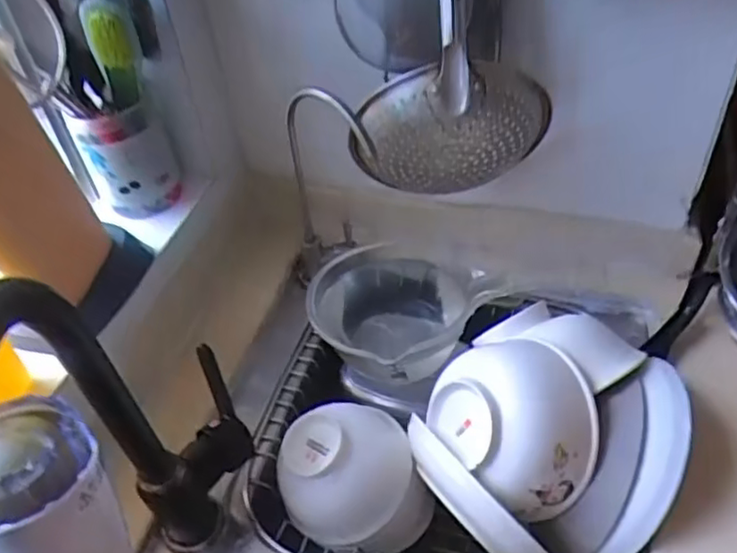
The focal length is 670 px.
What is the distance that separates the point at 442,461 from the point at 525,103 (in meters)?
0.308

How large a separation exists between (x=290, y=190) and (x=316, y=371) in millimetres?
204

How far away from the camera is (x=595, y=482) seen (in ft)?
1.665

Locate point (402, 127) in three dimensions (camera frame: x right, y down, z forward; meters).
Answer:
(0.029, -0.126, 0.566)

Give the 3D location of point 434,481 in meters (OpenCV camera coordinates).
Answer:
(0.054, 0.165, 0.540)

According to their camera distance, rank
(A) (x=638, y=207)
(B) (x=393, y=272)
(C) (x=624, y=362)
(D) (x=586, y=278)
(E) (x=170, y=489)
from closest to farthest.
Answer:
(E) (x=170, y=489)
(C) (x=624, y=362)
(D) (x=586, y=278)
(B) (x=393, y=272)
(A) (x=638, y=207)

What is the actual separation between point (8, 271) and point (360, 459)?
31.5 cm

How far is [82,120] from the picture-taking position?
24.45 inches

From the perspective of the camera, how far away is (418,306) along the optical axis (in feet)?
2.329

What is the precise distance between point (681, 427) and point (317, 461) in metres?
0.284

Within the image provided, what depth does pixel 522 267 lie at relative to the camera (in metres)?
0.662

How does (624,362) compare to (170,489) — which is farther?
(624,362)

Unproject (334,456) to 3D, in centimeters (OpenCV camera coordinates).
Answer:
(-2.8, 14.7, 54.6)

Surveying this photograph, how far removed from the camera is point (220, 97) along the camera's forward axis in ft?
2.325

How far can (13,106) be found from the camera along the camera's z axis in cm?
48.2

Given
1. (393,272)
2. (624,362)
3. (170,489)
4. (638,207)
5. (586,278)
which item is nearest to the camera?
(170,489)

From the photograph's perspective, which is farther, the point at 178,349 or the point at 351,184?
the point at 178,349

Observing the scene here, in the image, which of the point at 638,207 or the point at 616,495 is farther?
the point at 638,207

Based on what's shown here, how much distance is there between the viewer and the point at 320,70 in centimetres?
65.1

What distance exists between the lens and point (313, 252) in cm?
73.1

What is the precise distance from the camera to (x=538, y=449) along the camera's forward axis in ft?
1.628

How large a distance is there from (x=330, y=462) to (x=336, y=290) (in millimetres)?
207

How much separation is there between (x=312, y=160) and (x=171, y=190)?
0.490 ft
